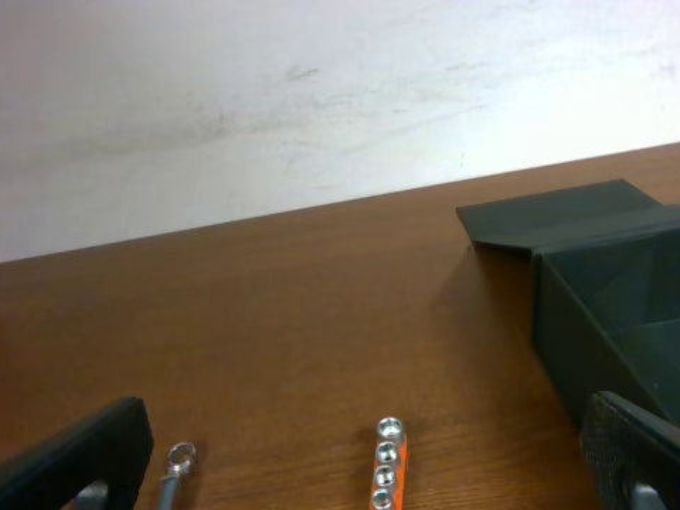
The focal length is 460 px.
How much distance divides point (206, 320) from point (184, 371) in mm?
68

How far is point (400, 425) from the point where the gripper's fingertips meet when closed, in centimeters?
19.2

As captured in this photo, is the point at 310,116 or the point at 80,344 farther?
the point at 310,116

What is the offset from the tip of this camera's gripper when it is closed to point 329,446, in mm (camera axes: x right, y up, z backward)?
(-12, -88, -198)

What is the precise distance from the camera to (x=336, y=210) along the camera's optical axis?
607 mm

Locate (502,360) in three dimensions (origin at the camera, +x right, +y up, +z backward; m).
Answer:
(0.118, -0.076, -0.325)

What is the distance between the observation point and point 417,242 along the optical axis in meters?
0.493

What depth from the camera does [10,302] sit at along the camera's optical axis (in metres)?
0.560

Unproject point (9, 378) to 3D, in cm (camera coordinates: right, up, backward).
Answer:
(-29.5, -11.1, -42.8)

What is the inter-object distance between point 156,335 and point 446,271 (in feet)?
0.919

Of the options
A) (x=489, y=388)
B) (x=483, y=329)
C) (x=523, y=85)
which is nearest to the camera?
(x=489, y=388)

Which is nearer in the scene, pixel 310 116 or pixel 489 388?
pixel 489 388

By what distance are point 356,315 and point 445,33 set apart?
0.348m

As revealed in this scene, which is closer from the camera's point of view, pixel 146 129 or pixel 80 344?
pixel 80 344

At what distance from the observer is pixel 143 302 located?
1.636ft

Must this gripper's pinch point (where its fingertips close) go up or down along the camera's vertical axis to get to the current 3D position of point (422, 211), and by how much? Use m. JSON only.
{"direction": "up", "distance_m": 0.086}

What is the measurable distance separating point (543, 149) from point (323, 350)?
0.417 m

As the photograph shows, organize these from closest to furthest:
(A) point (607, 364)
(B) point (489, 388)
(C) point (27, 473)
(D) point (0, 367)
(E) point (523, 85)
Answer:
(C) point (27, 473) < (A) point (607, 364) < (B) point (489, 388) < (D) point (0, 367) < (E) point (523, 85)

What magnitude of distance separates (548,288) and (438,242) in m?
0.207

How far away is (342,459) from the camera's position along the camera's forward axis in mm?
283

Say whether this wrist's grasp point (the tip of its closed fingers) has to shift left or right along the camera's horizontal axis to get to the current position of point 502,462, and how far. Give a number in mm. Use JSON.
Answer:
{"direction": "right", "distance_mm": 88}

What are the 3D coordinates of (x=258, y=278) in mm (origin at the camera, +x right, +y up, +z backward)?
(-85, -25, -496)

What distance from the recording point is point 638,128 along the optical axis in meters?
0.576

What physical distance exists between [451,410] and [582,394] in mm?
84

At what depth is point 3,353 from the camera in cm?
46.5

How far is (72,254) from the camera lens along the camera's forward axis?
653 mm

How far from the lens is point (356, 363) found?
1.161 feet
